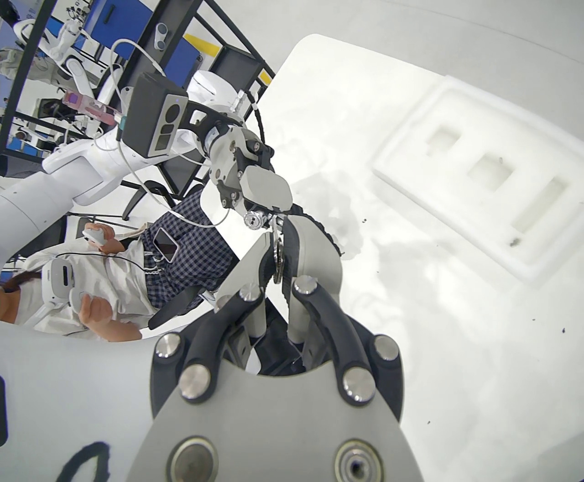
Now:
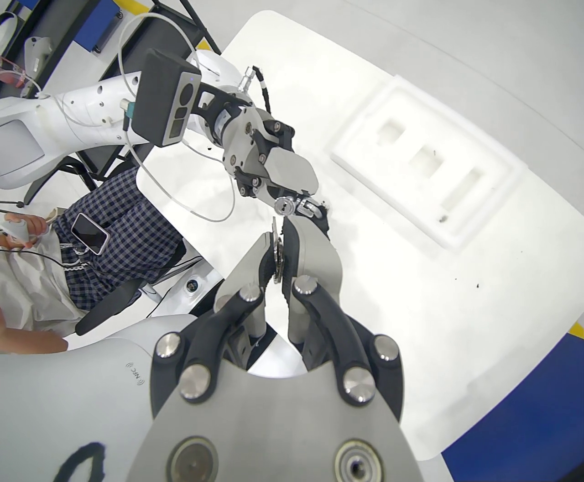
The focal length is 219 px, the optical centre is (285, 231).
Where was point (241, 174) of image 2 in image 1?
moved
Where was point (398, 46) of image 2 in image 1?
[467, 43]
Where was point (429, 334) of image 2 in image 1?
[493, 386]
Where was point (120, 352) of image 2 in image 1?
hidden
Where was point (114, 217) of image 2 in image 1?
[184, 231]
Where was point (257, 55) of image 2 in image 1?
[301, 78]
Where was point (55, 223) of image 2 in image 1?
[143, 235]
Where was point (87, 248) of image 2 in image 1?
[163, 256]
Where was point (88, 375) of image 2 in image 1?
[133, 366]
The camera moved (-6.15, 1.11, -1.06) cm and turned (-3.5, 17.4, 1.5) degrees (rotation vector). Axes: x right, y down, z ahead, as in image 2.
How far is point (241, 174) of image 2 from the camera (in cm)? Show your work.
In image 1: it moved, so can't triangulate
Depth by eye ≈ 23.2 cm
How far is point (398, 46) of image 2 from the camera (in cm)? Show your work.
In image 1: (467, 43)
Lens distortion: too large to triangulate
Depth by eye ≈ 103.6 cm
